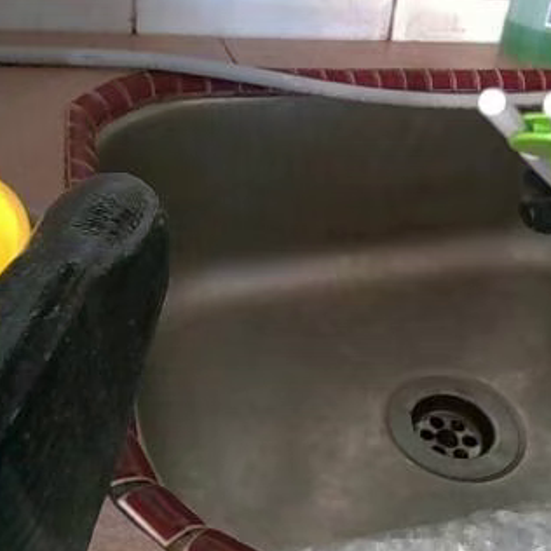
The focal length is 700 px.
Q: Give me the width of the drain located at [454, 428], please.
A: Something like 8.4 cm.
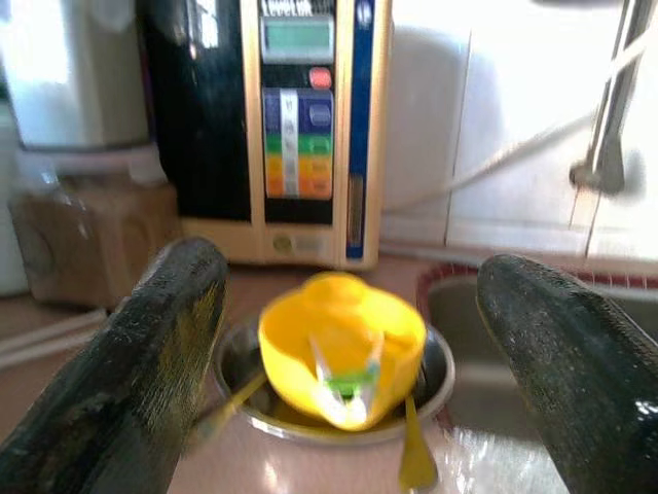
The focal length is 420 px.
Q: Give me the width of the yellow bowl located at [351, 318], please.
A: Something like 10.8 cm.
